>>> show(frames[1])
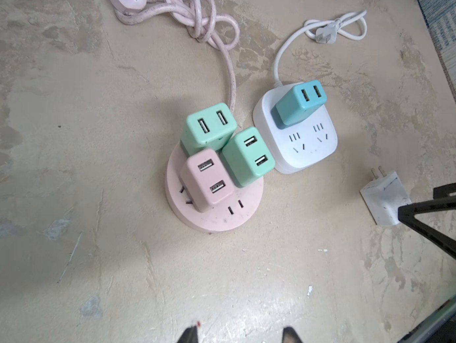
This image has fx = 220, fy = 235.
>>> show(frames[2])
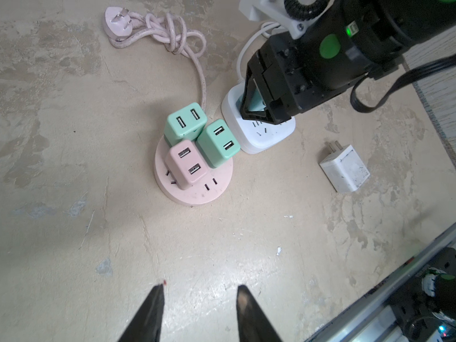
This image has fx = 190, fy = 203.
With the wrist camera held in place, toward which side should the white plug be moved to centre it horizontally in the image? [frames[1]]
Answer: left
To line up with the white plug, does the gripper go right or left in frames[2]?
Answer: left
